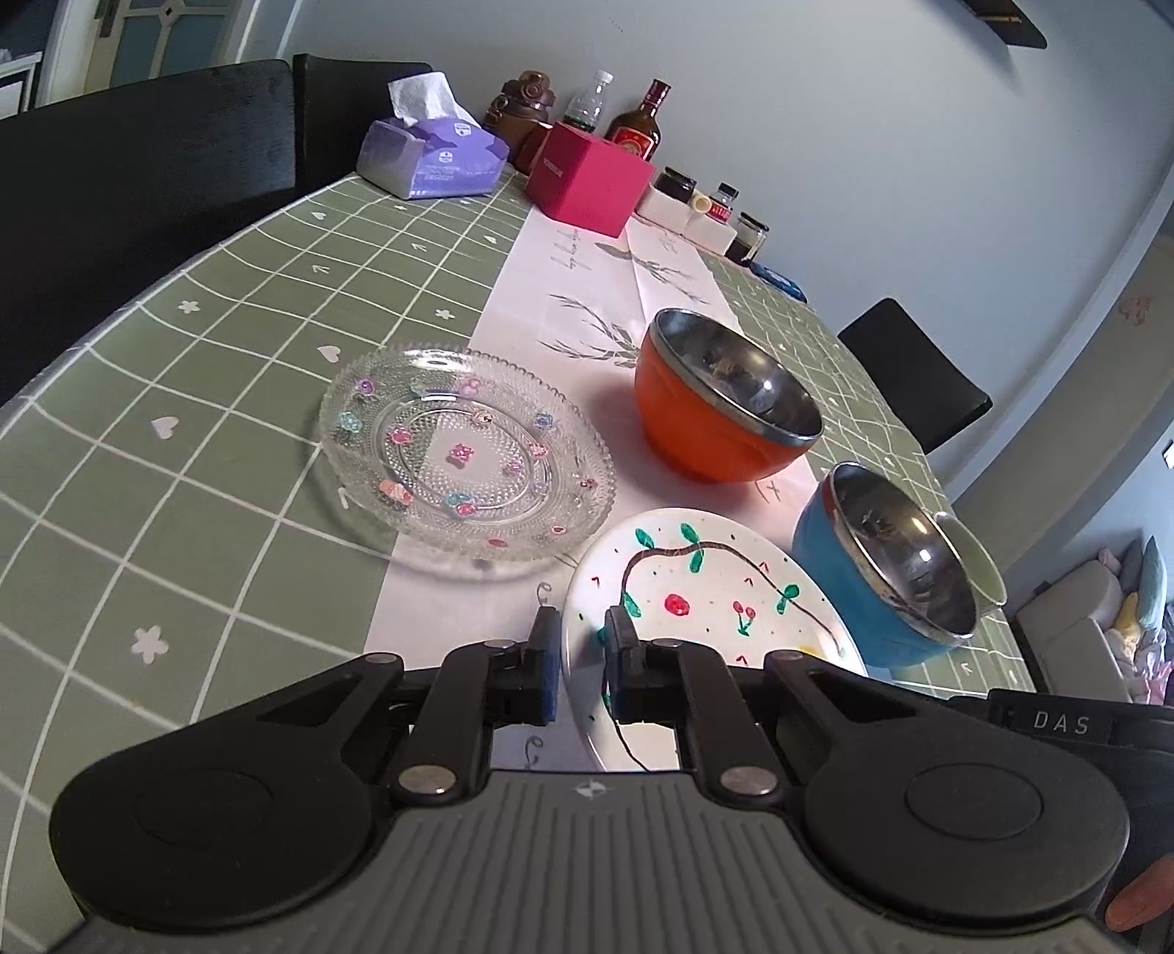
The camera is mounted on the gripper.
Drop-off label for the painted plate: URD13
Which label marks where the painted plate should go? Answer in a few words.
URD13

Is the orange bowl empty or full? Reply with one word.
Empty

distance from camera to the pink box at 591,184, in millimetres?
Estimated at 633 mm.

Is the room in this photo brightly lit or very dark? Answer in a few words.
Fairly bright, soft indoor light

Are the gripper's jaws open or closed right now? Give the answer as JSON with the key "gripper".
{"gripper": "open"}

